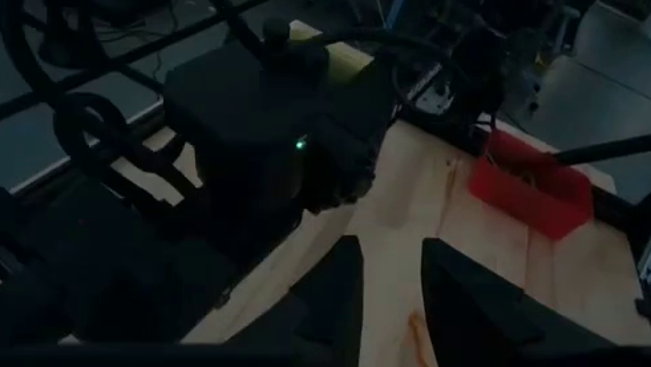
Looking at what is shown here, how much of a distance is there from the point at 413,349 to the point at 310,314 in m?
0.416

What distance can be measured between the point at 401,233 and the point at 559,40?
283.7cm

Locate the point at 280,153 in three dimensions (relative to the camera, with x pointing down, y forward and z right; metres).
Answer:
(-0.012, 0.182, -0.018)

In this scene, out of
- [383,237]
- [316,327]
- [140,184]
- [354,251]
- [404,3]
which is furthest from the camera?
[404,3]

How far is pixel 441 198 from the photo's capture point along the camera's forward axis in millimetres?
640

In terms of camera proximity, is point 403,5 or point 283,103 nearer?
point 283,103

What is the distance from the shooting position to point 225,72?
18.8 cm

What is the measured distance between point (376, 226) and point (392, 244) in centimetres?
3.2

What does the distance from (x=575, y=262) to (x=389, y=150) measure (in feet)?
1.086

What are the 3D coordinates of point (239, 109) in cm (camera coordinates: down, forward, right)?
(-3.0, 17.9, -3.5)

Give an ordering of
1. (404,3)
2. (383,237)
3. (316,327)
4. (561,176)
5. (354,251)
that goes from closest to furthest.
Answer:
1. (316,327)
2. (354,251)
3. (383,237)
4. (561,176)
5. (404,3)

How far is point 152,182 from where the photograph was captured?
1.651ft

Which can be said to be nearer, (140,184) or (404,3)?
(140,184)

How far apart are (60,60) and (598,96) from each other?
381.7cm

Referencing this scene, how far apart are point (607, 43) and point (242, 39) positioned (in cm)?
542.3

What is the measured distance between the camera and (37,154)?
5.048 feet

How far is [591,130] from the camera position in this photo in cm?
298.1

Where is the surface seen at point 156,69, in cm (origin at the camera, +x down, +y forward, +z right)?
(-53.0, 206.9, -78.6)

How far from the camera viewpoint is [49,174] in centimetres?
45.5

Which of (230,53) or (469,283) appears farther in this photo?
(230,53)

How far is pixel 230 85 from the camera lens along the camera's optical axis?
185 millimetres

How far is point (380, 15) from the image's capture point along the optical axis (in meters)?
3.056

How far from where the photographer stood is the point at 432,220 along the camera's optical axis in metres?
0.598
